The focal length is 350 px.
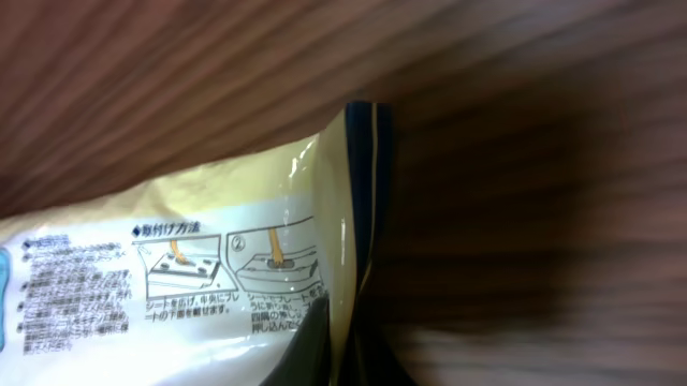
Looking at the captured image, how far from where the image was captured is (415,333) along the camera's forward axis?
9.8cm

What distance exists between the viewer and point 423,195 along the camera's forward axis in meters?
0.09

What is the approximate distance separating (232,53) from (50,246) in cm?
11.0

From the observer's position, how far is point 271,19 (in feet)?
0.31

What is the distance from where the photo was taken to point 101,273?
0.13 m

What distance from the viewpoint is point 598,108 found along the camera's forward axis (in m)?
0.07

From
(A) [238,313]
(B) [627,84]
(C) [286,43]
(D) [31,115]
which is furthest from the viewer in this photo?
(D) [31,115]

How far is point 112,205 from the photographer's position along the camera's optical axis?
129 millimetres

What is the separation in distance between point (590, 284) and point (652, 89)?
0.04 metres

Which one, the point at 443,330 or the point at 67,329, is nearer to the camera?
the point at 443,330

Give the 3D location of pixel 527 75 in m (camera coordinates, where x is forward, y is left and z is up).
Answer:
(0.075, -0.040, 0.025)

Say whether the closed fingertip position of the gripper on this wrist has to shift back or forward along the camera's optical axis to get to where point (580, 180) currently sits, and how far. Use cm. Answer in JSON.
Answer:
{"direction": "back", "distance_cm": 2.0}

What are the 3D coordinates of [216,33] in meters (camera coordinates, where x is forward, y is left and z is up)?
(0.101, 0.036, 0.046)

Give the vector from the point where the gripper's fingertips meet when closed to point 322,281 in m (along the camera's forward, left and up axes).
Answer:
(0.007, 0.005, 0.009)

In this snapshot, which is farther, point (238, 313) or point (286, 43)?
point (238, 313)

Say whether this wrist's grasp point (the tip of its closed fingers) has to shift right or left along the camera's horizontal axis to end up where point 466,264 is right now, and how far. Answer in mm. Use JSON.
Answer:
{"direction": "right", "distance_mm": 32}

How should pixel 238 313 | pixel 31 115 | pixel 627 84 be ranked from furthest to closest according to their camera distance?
pixel 31 115
pixel 238 313
pixel 627 84

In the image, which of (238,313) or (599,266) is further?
(238,313)

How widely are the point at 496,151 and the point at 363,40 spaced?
0.04m

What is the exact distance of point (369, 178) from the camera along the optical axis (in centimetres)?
8.8

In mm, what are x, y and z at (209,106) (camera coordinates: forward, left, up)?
(107, 40, 26)

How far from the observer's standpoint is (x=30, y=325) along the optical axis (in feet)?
0.45

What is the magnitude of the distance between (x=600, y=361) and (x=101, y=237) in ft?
0.52

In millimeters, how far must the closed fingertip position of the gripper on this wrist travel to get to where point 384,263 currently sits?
20

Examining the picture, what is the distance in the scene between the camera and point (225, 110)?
105mm

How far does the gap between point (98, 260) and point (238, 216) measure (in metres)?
0.06

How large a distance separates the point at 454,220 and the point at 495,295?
2.2cm
